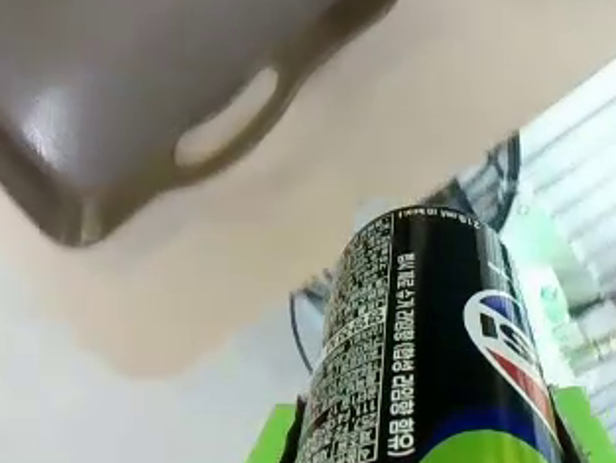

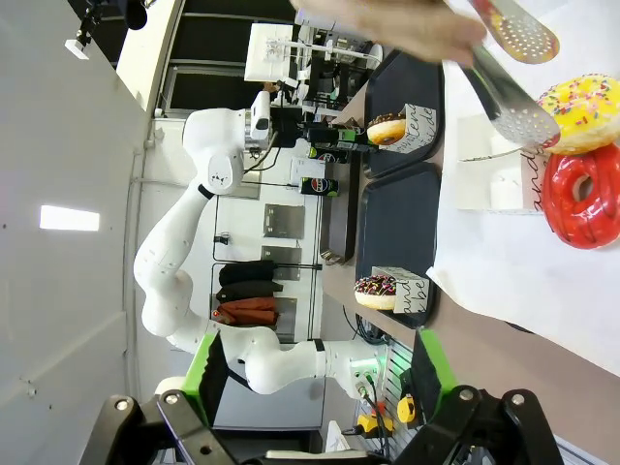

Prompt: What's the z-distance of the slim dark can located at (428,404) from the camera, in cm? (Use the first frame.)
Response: 11.0

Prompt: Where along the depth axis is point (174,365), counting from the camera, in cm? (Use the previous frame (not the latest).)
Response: 53.3

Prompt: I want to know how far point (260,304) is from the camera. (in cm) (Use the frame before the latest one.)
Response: 49.7

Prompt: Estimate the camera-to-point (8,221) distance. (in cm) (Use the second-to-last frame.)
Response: 47.7

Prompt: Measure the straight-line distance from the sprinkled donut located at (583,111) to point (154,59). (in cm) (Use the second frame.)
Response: 439.4

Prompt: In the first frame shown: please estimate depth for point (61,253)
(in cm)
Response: 48.8

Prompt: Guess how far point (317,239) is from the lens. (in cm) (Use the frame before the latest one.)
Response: 46.7

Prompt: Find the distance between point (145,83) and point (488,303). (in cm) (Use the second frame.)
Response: 423.8

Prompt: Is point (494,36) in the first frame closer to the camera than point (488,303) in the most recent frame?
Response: No.

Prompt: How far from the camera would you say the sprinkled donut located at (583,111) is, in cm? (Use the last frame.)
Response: 17.3

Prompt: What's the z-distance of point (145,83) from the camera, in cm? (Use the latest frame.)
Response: 349.1

